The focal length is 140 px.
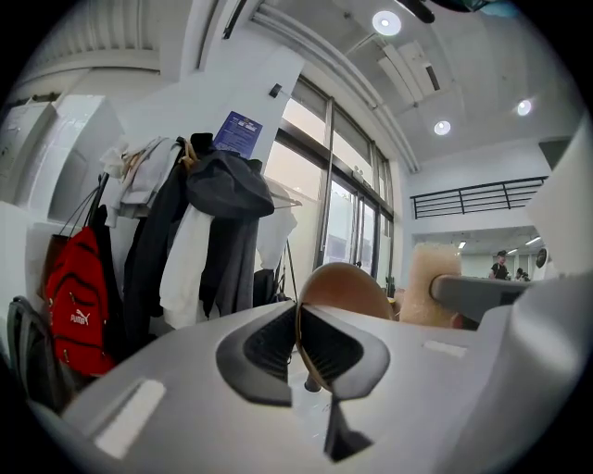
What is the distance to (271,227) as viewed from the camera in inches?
30.69

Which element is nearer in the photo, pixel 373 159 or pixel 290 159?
pixel 290 159

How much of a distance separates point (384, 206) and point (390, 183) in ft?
4.305

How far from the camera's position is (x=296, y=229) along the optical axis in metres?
1.615

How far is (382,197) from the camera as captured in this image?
321.5cm

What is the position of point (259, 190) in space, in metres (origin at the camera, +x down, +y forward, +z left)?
(-0.187, 0.564, 0.149)

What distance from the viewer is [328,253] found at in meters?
1.899

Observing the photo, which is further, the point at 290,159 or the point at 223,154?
the point at 290,159

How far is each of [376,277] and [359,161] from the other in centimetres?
254.3

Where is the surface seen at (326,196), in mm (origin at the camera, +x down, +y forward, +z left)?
(-517, 1847, -431)

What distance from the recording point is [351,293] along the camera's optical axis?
5.25 inches

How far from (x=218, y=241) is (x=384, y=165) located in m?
5.054

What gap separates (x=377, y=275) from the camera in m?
2.737

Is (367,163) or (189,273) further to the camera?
(367,163)

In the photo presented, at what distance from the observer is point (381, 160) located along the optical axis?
11.771ft

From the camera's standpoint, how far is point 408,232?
3454 mm

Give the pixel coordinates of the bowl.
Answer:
(346, 284)

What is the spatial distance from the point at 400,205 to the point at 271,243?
409.1cm
